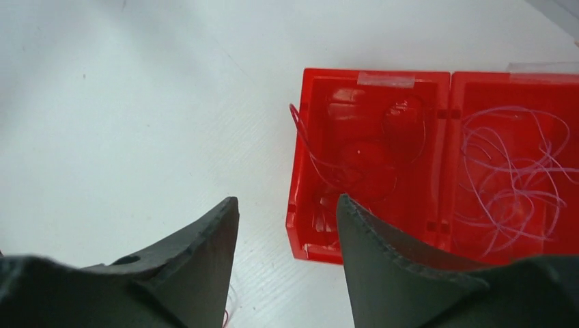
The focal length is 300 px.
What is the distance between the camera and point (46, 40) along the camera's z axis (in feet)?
1.462

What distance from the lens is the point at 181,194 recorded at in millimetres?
375

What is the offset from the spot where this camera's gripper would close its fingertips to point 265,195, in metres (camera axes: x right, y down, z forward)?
(-0.027, 0.016, 0.200)

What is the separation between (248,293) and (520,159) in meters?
0.317

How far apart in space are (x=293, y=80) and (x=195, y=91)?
0.422ft

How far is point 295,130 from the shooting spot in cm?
34.5

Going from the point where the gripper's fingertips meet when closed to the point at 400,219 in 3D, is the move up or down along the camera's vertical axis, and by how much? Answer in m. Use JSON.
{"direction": "down", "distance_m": 0.036}

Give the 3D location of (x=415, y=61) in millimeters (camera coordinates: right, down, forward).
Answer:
(136, -115, 318)

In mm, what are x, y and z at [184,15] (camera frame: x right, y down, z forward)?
(-141, -202, 390)

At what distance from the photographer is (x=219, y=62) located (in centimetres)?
37.2

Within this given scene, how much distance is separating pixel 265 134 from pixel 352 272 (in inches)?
10.09

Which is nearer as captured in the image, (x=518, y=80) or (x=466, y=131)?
(x=518, y=80)

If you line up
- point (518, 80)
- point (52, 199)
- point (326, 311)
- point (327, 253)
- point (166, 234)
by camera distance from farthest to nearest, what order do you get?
point (52, 199) > point (166, 234) > point (326, 311) > point (327, 253) > point (518, 80)

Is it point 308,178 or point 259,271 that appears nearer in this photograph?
point 308,178

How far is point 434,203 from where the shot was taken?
0.241 meters

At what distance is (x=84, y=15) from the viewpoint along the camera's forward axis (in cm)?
43.1

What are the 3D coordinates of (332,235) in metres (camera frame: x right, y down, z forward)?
(0.044, 0.070, 0.302)

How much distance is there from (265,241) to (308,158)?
0.129 meters

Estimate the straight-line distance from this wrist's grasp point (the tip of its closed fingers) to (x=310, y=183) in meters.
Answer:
0.132

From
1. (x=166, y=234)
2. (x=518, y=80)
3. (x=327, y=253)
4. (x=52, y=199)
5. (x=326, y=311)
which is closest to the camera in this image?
(x=518, y=80)

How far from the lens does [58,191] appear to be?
16.57 inches

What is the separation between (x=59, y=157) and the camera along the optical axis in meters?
0.424

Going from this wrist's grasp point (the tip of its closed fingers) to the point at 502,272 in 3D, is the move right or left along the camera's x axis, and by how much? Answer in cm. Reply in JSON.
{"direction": "right", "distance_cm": 3.0}

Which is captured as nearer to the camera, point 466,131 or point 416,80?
point 416,80

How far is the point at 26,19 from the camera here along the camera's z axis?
45.8 centimetres

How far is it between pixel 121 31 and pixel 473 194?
486mm

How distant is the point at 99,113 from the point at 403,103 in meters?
0.399
